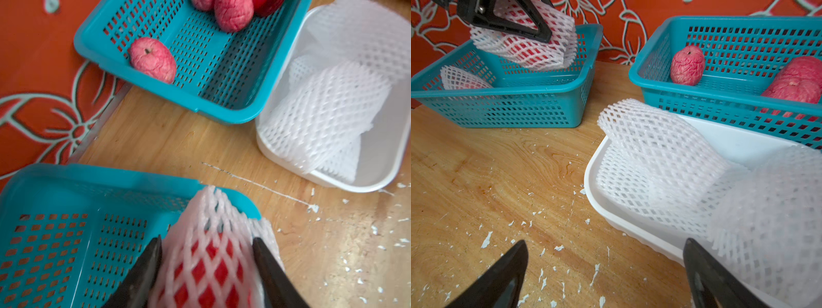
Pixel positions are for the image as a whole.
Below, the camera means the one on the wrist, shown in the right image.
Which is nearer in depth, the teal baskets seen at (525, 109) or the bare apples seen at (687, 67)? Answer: The teal baskets
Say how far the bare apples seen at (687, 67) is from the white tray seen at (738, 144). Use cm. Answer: Around 19.6 centimeters
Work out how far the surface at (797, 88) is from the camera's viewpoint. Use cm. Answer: Around 25.7 centimeters
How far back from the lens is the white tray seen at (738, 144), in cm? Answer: Around 22.8 centimeters
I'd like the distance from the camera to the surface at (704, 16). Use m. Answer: Around 0.360 meters
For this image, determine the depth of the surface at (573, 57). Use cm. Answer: Around 25.7 centimeters
